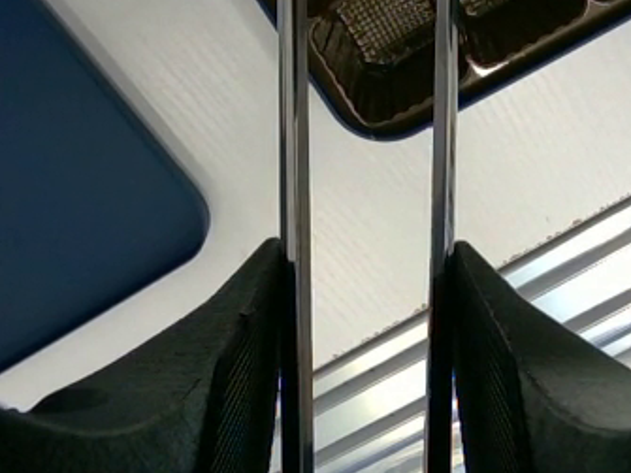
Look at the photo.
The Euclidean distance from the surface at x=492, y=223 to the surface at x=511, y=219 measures 9 mm.
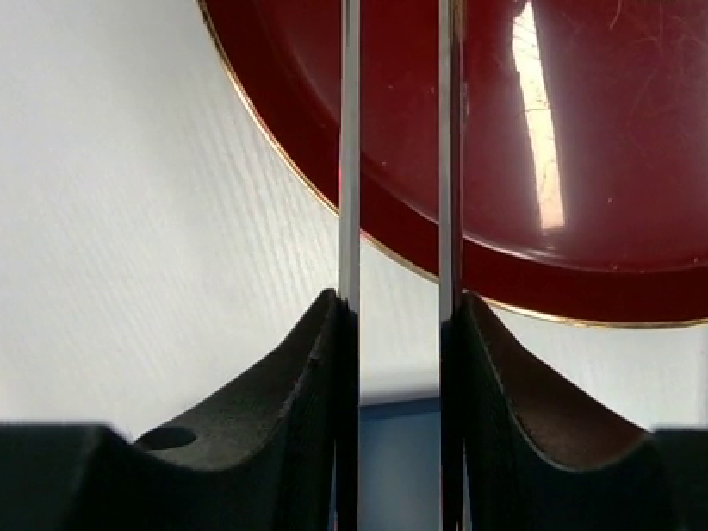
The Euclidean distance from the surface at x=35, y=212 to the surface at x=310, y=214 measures 116 mm.
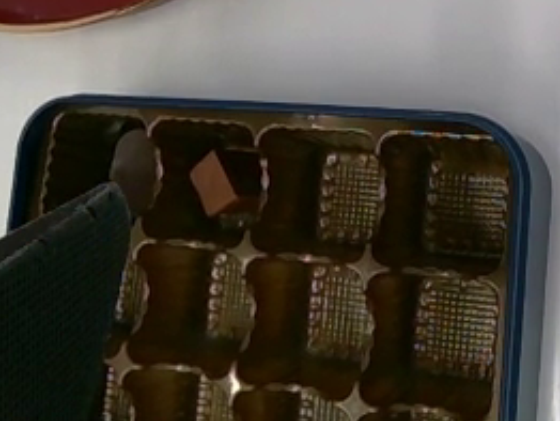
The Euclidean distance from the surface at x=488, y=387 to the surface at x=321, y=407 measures 63 mm.
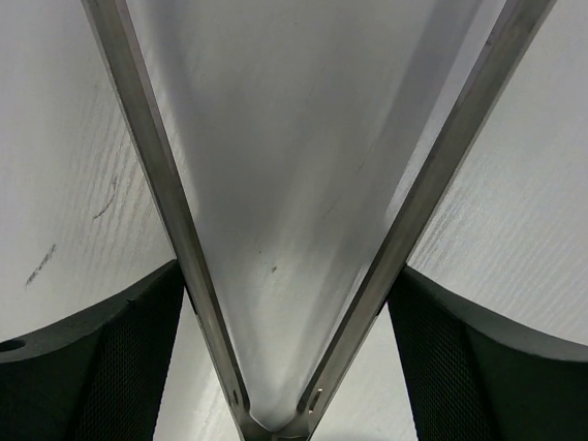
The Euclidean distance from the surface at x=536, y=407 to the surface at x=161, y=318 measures 97 mm.
